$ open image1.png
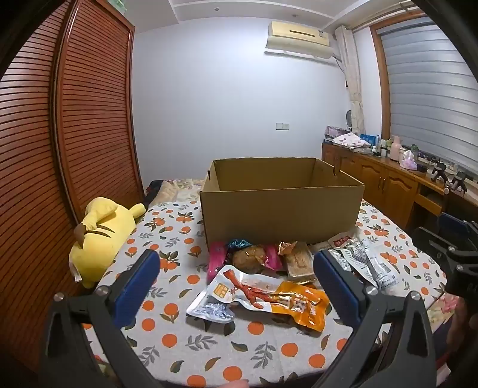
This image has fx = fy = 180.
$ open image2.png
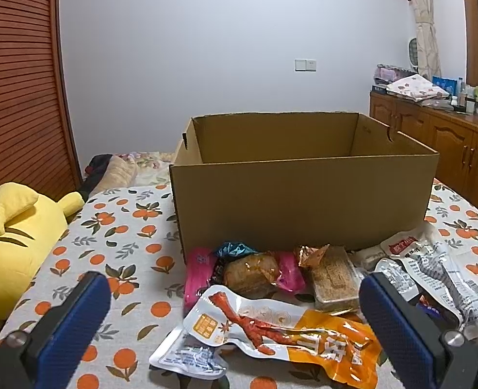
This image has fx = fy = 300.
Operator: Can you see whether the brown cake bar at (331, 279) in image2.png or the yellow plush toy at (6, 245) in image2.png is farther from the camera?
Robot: The yellow plush toy
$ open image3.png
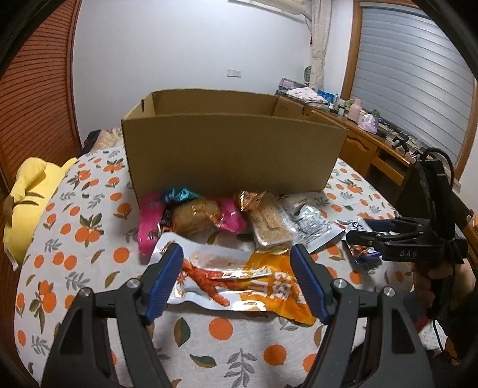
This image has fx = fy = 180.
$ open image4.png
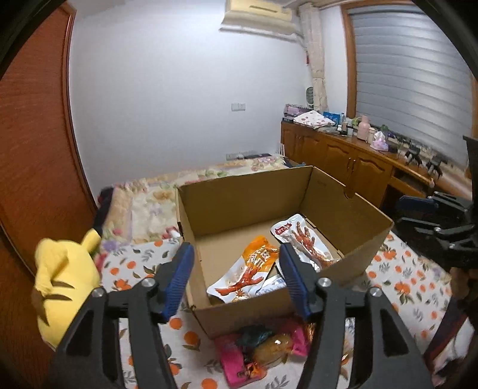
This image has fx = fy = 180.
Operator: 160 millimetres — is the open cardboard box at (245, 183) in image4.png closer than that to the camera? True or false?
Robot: False
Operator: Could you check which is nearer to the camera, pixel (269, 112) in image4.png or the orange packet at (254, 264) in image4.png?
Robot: The orange packet at (254, 264) in image4.png
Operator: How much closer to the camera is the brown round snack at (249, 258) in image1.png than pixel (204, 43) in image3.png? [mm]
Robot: 1156 millimetres
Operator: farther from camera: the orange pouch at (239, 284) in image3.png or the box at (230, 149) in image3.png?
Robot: The box
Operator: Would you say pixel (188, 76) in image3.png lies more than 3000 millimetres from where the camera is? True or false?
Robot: False
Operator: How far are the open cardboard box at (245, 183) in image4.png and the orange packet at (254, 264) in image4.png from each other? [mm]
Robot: About 156 millimetres
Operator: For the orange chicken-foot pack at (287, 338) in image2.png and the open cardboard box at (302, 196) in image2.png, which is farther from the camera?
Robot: The open cardboard box
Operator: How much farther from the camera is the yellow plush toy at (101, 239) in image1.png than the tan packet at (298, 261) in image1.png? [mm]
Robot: About 165 millimetres
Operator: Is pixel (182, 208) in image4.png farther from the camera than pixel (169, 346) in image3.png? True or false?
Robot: True
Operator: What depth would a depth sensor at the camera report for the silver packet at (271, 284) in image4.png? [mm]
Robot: About 275 millimetres
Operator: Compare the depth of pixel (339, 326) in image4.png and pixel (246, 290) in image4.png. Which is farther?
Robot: Pixel (246, 290) in image4.png
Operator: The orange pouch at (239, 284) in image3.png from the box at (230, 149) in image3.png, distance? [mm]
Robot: About 140 millimetres
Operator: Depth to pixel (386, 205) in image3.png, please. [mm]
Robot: About 313 millimetres
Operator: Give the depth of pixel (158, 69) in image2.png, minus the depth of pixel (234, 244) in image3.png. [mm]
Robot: 1801 millimetres
